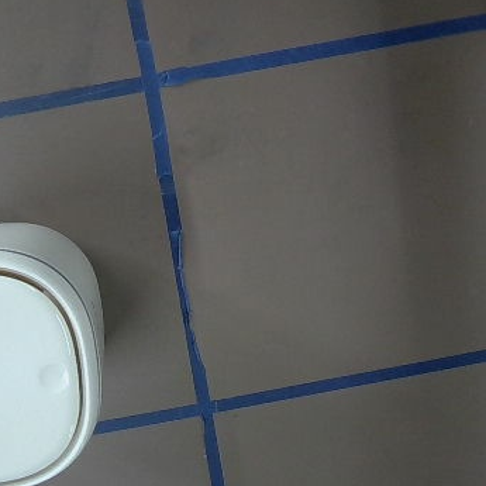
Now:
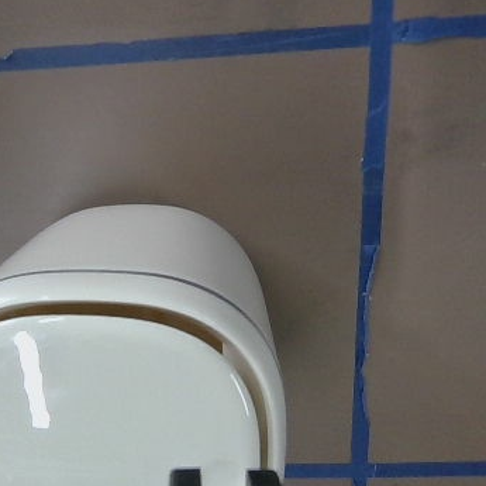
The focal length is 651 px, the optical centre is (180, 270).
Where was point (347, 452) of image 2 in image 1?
[193, 395]
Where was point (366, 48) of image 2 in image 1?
[142, 93]
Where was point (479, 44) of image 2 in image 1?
[217, 81]
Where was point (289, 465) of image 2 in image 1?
[150, 415]
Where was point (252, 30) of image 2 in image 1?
[60, 89]
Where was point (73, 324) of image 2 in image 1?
out of view
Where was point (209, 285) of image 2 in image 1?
[31, 253]
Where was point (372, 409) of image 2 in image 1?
[203, 358]
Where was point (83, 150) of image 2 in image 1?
out of view
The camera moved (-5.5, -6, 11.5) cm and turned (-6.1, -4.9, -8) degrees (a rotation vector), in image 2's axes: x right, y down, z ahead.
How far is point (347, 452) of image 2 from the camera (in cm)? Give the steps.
Match in image 1: (193, 395)
Lens distortion: small
Without the rotation = (193, 395) rotated by (6.1, 4.9, 8) degrees = (236, 329)
Shift in y = 329 − 452 = -123 px
Pixels from centre = 329 − 270 = 59 px
Depth = (focal length × move down − pixels from centre × move ahead) / shift = (651 × (-6) − 59 × 11.5) / (-123) = (-3906 − 678.5) / (-123) = -4584.5 / (-123) = 37.3 cm
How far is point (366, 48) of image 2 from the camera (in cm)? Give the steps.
Match in image 1: (142, 93)
Lens distortion: small
Without the rotation = (142, 93) rotated by (6.1, 4.9, 8) degrees = (228, 16)
Shift in x = 228 − 366 = -138 px
Pixels from centre = 228 − 180 = 48 px
Depth = (focal length × move right − pixels from centre × move ahead) / shift = (651 × (-5.5) − 48 × 11.5) / (-138) = (-3580.5 − 552) / (-138) = -4132.5 / (-138) = 29.9 cm
